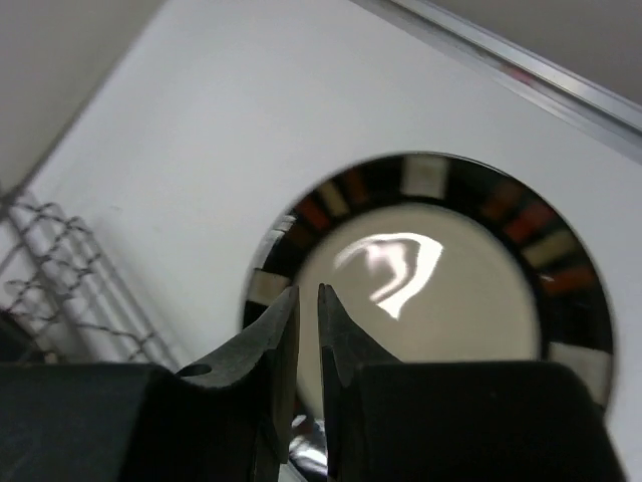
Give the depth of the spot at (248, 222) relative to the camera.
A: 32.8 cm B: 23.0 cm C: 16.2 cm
A
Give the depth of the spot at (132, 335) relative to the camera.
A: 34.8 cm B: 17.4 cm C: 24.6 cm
A
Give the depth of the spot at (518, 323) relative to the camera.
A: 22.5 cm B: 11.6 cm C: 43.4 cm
A
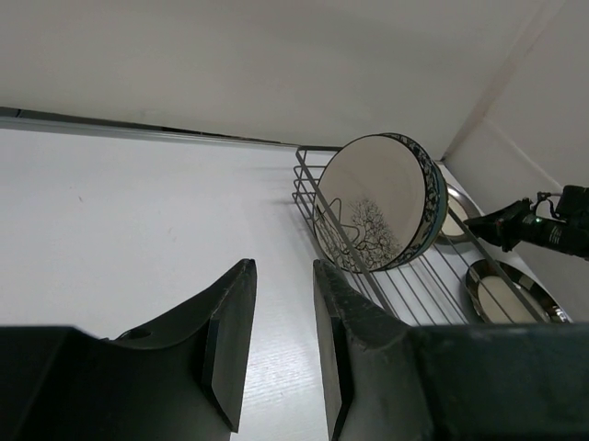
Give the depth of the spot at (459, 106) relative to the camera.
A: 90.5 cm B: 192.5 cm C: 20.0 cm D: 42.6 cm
A
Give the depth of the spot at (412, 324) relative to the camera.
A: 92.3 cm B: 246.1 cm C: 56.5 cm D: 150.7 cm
C
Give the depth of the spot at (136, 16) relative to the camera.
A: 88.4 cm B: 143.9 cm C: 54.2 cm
C
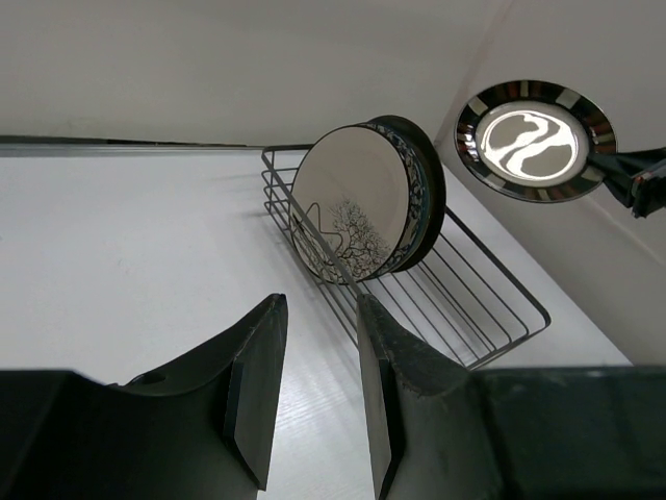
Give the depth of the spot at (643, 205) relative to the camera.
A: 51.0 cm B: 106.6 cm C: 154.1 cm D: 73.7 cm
A
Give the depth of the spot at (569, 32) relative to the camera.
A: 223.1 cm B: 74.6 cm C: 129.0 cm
B
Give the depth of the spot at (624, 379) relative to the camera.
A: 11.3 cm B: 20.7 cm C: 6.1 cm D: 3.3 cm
D
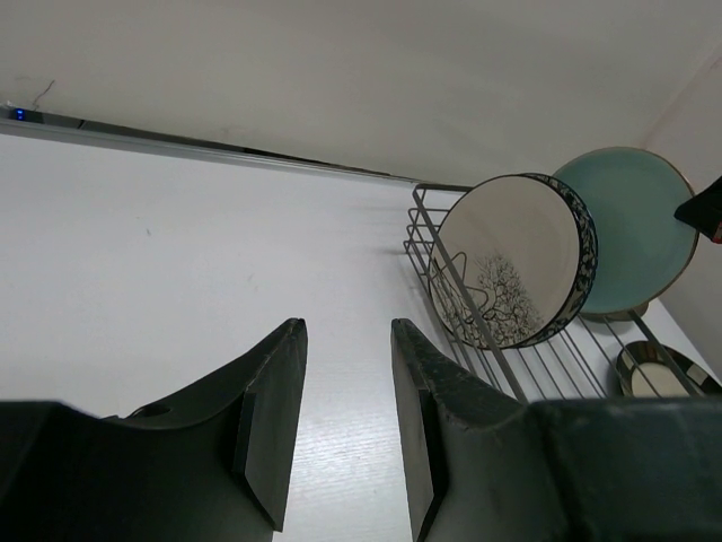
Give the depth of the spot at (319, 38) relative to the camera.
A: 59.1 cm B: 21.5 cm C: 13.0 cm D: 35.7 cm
A
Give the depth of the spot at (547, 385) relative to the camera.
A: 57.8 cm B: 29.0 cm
A
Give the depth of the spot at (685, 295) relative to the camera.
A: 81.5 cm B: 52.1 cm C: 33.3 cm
A
